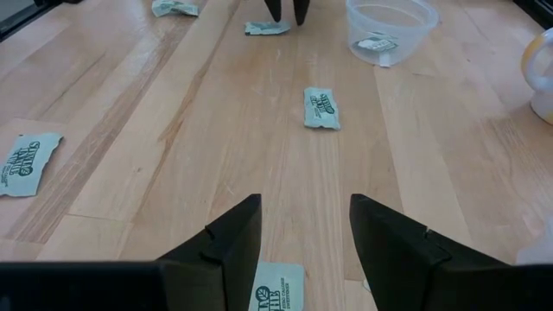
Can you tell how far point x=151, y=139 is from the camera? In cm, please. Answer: Depth: 23.8 centimetres.
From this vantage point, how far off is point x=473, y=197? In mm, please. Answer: Maybe 227 millimetres.
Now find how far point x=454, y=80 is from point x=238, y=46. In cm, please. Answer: Estimated: 26.4 centimetres.
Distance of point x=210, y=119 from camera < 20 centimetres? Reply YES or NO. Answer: NO.
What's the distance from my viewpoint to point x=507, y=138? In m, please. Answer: 0.276 metres or so.
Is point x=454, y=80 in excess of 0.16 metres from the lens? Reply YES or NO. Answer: YES.
